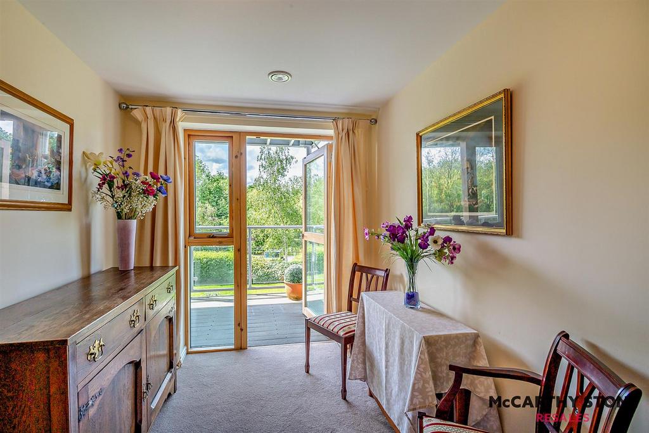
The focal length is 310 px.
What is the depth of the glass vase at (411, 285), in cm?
203.3
